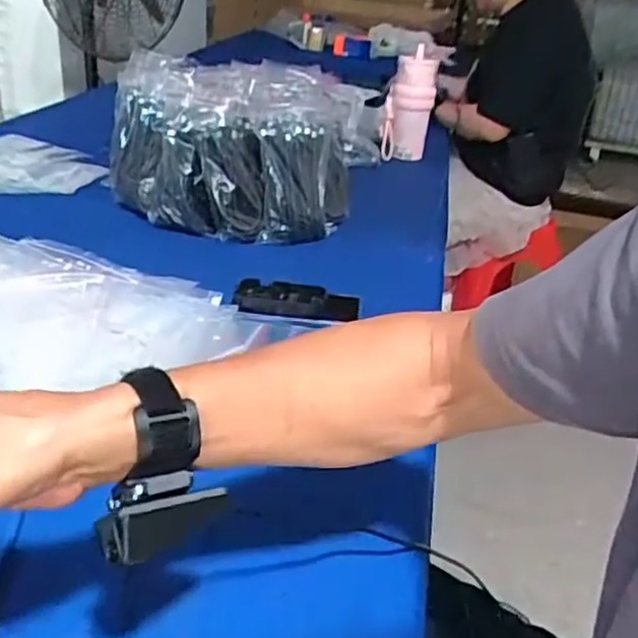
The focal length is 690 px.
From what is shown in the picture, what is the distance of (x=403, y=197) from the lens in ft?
5.673

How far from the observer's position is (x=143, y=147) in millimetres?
1111

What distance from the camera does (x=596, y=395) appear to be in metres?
0.354

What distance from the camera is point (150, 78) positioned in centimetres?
120.1

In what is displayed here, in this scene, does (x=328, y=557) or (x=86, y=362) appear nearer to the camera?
(x=328, y=557)

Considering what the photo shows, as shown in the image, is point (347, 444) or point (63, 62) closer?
point (347, 444)

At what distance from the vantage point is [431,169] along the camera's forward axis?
1.745 meters

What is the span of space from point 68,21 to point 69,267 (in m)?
1.549

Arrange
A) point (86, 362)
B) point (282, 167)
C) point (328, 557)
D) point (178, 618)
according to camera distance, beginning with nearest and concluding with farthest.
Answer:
point (178, 618) < point (328, 557) < point (86, 362) < point (282, 167)

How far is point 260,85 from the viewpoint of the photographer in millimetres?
1246

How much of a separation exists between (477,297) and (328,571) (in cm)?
176.7

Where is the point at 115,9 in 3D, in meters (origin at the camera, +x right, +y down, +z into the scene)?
(-0.631, -0.959, 2.102)

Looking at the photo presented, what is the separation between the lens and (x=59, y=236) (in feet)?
3.655

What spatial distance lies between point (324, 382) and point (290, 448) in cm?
4.4

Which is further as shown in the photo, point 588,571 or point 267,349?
point 588,571

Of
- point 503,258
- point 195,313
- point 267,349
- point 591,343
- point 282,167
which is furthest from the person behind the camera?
point 503,258

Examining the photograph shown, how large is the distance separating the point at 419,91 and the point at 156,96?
761 mm

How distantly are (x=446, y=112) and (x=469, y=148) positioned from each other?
219 mm

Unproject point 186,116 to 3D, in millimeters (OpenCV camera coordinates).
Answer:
(-201, -307, 1034)

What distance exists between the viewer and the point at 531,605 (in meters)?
1.528

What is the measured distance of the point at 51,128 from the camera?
5.056ft

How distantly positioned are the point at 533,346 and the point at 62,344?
1.652ft

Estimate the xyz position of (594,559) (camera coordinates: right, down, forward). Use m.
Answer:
(0.630, 0.548, 1.596)
